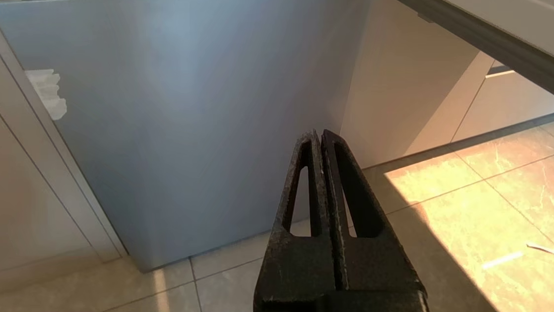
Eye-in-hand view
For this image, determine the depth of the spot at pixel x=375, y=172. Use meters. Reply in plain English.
The camera is 1.286 meters from the spot at pixel x=375, y=172.
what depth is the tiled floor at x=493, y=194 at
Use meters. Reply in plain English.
About 1.215 meters from the camera.
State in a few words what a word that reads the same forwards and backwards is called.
A palindrome
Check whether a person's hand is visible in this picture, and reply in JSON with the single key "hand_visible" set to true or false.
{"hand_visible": false}
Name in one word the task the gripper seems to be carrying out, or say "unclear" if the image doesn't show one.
Unclear
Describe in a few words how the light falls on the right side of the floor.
Bright, warm patches with shadows
